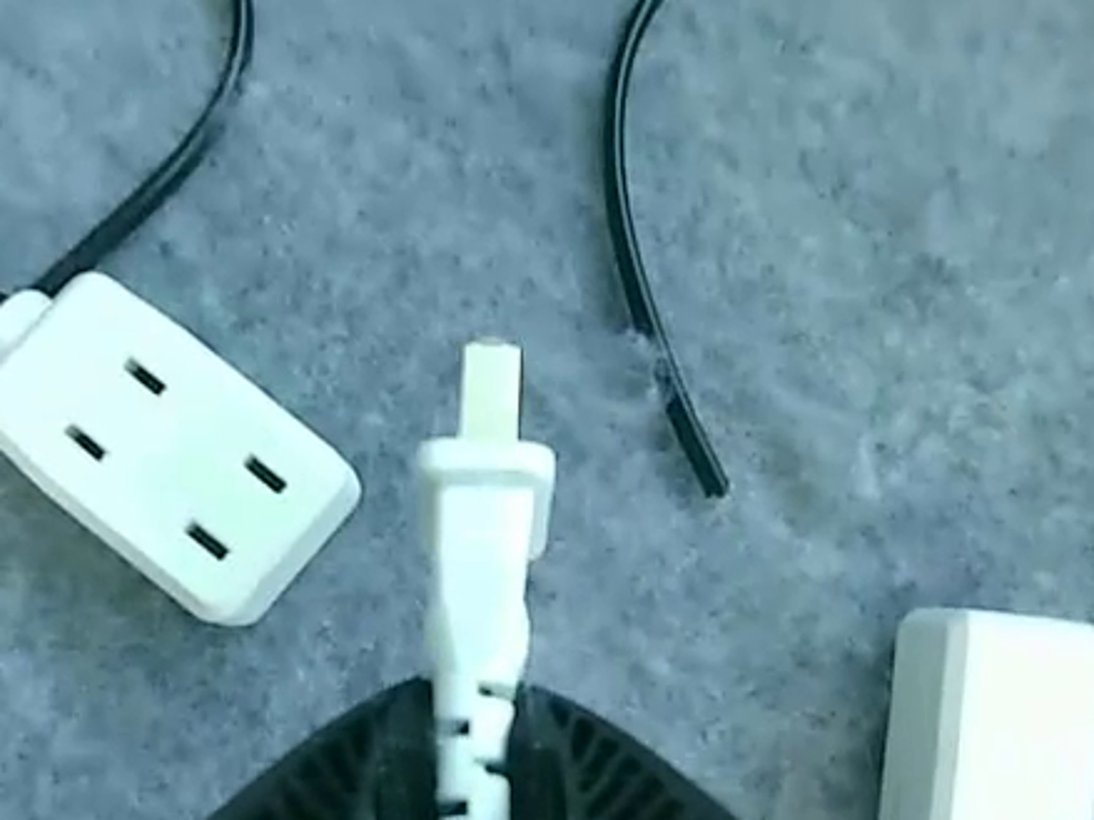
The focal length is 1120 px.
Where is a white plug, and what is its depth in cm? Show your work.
Pixel: (195, 477)
Opposite edges: (83, 521), (217, 357)
Size in the image = sqrt((217 - 83)**2 + (521 - 357)**2) = 212 px
True size ~ 2.9 cm
Depth = focal length * true size / size in the image = 1120 * 2.9 / 212 = 15.3 cm
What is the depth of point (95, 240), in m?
0.17
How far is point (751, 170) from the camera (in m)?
0.18
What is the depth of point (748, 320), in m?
0.18
